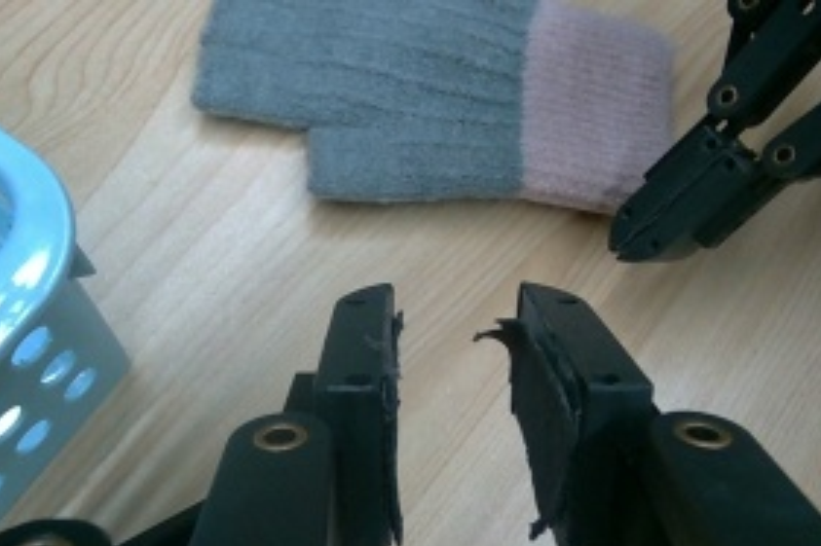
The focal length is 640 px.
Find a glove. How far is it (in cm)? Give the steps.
Location: (468, 97)
Endpoints: (194, 88), (667, 110)
Size in the image = sqrt((667 - 194)^2 + (110 - 88)^2) = 474 px
Real size: about 15.5 cm
Depth = focal length * real size / size in the image = 640 * 15.5 / 474 = 20.9 cm
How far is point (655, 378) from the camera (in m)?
0.20
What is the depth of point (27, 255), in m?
0.09
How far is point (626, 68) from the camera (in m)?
0.22
